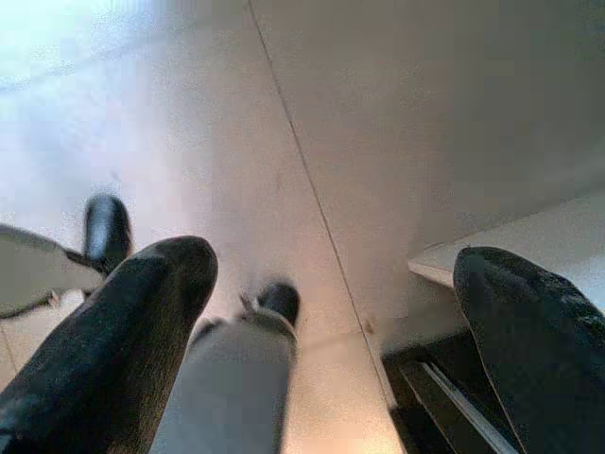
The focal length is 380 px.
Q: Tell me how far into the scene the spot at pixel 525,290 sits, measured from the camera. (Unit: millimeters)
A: About 73 mm from the camera.
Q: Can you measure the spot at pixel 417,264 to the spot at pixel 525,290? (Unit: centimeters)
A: Straight line: 52.2 cm.
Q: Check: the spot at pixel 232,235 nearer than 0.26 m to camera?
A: No
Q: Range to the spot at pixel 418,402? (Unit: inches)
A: 22.2 in or so.
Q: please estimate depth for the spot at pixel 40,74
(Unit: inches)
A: Depth: 24.6 in.
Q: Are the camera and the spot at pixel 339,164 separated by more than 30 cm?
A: Yes
